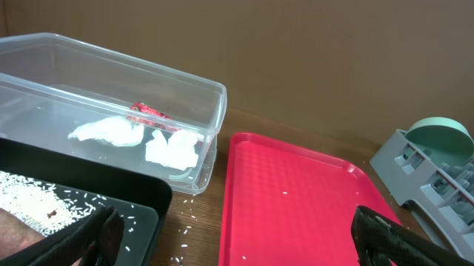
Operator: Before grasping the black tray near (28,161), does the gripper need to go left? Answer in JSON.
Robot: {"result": true}
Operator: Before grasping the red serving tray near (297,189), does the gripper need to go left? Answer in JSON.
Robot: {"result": false}
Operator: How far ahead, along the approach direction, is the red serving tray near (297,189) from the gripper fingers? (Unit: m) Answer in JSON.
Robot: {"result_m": 0.257}
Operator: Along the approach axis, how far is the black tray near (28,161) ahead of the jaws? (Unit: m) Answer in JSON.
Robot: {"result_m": 0.155}
